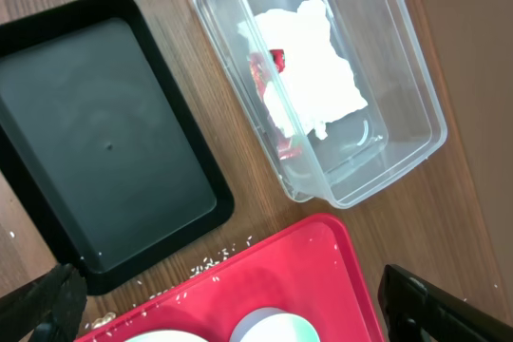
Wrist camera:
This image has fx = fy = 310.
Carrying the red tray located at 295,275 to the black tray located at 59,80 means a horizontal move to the left in the frame.
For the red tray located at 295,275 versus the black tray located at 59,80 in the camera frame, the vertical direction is down.
